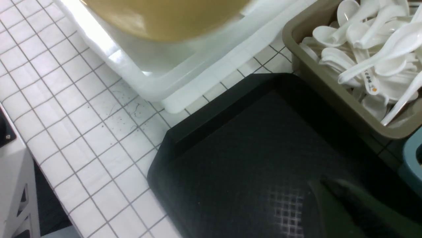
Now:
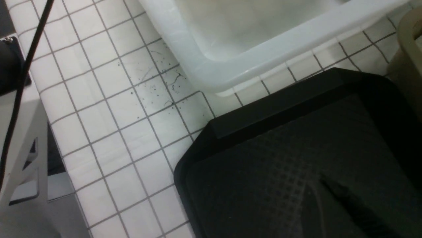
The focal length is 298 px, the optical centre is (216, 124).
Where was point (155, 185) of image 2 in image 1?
[134, 193]
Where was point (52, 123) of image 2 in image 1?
[40, 163]
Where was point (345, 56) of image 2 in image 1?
[260, 65]
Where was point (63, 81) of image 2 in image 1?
[45, 129]
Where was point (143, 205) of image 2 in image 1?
[127, 210]
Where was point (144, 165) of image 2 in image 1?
[122, 179]
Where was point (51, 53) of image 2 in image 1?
[31, 109]
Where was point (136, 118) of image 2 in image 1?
[110, 145]
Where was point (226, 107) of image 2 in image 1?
[178, 119]
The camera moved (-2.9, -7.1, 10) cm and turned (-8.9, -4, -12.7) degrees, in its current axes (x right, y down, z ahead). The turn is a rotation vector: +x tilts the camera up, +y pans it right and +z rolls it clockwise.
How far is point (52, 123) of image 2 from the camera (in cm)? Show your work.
Same point in image 1: (40, 163)
Lens distortion: small
Without the rotation = (40, 163) rotated by (8.9, 4, 12.7) degrees = (68, 80)
Shift in y = 80 - 123 = -43 px
Pixels from centre = 80 - 124 = -44 px
Depth = (focal length * move down - pixels from centre * move ahead) / shift = (298 * (-7.1) - (-44) * 10) / (-43) = (-2115.8 - (-440)) / (-43) = -1675.8 / (-43) = 39.0 cm
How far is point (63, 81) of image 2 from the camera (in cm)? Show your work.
Same point in image 1: (45, 129)
Lens distortion: small
Without the rotation = (45, 129) rotated by (8.9, 4, 12.7) degrees = (77, 48)
Shift in y = 48 - 81 = -33 px
Pixels from centre = 48 - 124 = -76 px
Depth = (focal length * move down - pixels from centre * move ahead) / shift = (298 * (-7.1) - (-76) * 10) / (-33) = (-2115.8 - (-760)) / (-33) = -1355.8 / (-33) = 41.1 cm
